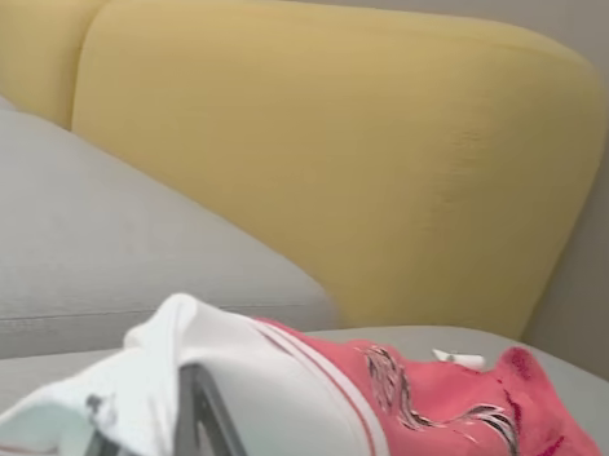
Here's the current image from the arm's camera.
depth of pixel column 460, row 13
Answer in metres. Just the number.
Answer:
1.161
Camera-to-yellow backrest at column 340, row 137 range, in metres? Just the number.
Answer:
0.888
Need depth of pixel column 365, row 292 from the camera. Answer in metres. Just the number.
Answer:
0.836
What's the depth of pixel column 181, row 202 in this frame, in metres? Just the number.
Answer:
0.979
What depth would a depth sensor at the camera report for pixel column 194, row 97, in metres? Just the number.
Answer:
1.152
